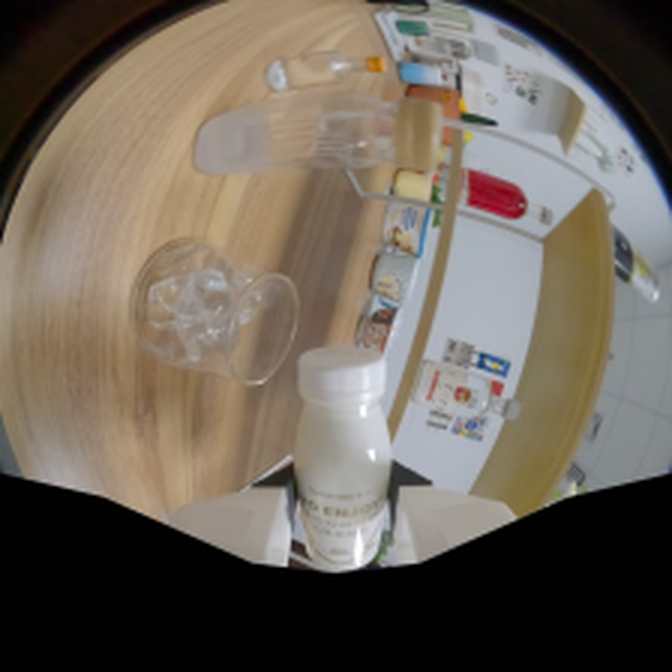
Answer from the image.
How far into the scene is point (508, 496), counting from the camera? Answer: 20.6 centimetres
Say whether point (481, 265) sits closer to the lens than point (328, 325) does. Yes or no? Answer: no
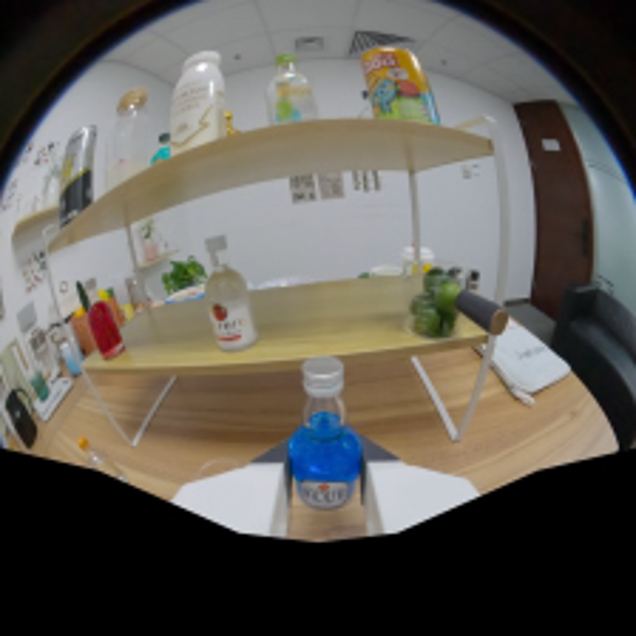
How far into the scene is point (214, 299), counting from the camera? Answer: 18.7 centimetres
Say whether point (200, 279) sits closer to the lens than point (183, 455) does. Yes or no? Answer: no
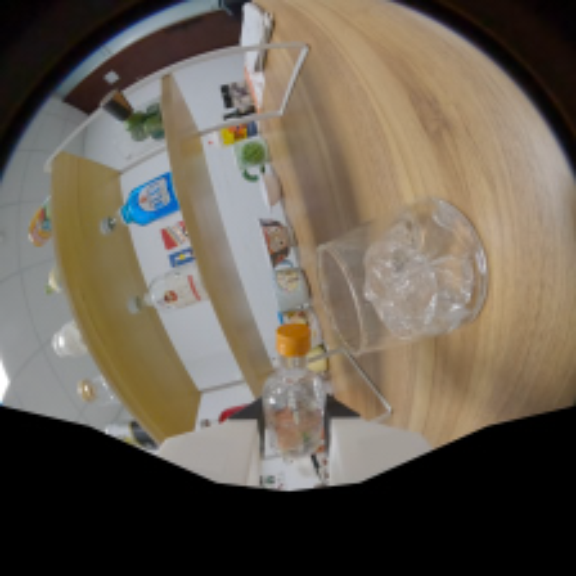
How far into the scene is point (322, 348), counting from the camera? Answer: 68.0 centimetres
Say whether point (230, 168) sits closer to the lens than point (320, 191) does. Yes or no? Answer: no
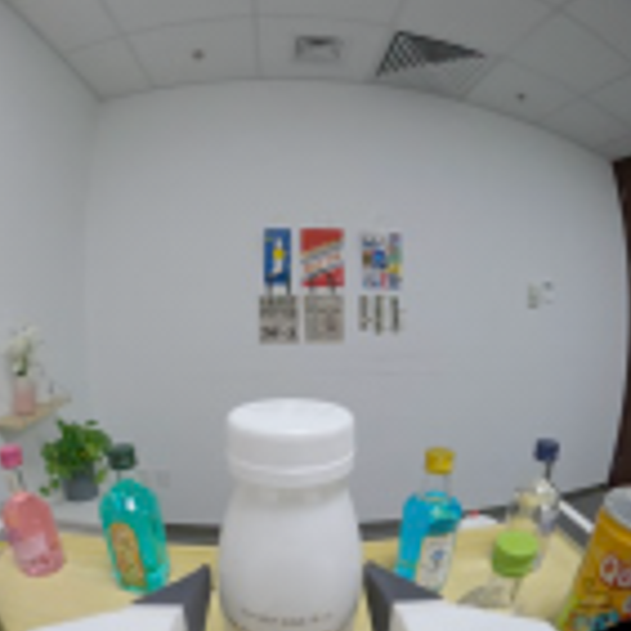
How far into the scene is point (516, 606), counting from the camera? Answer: 11.0 centimetres
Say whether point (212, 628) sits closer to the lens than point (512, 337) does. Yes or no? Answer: yes
